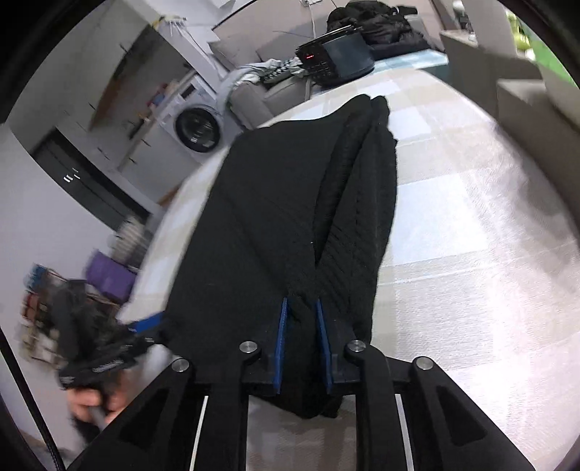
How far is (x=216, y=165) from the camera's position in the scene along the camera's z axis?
535 millimetres

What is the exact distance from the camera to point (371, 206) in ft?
0.552

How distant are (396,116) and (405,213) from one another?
18.6cm

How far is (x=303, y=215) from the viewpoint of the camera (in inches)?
8.07

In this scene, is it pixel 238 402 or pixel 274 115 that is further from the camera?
pixel 274 115

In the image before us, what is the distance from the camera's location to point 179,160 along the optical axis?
87.90 inches

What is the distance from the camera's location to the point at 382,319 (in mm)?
139

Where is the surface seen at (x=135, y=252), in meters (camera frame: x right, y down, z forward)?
(-1.314, 0.010, 1.437)

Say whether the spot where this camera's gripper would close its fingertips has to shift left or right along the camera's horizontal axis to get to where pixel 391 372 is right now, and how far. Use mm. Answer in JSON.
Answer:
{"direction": "right", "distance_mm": 32}

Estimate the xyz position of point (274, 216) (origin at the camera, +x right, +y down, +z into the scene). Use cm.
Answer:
(-2.6, -3.6, 22.6)

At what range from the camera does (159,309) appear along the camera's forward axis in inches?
12.29

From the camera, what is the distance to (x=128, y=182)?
8.333 ft

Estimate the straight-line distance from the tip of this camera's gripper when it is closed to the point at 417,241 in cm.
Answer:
10.2

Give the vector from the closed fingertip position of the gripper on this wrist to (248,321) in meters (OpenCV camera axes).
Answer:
(-0.045, 0.024, 0.053)

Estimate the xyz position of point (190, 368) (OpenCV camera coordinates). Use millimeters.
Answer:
(-39, 42, 65)

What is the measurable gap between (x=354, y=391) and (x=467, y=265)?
11.8cm

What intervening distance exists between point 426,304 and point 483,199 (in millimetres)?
103

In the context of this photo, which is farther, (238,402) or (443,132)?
(443,132)

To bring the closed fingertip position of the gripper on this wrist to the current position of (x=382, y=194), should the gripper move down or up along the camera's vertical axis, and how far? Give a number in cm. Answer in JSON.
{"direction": "up", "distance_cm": 8.6}

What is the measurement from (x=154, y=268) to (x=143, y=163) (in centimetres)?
286.8

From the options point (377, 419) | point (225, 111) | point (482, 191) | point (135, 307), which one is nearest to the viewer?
point (377, 419)

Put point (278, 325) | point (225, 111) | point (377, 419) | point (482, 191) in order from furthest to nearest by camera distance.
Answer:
point (225, 111) > point (482, 191) > point (278, 325) > point (377, 419)

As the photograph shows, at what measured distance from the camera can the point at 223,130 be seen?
179.9 centimetres

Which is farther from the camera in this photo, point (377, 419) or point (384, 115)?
point (384, 115)

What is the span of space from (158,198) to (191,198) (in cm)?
303.7

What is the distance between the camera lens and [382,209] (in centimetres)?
17.5

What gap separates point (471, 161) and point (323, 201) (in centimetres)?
15.6
